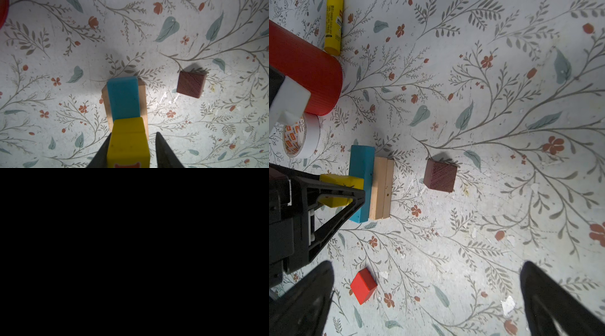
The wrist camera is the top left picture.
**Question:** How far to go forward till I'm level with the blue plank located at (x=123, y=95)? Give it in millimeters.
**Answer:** 16

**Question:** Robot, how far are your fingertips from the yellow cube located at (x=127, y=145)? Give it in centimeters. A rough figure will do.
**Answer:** 3

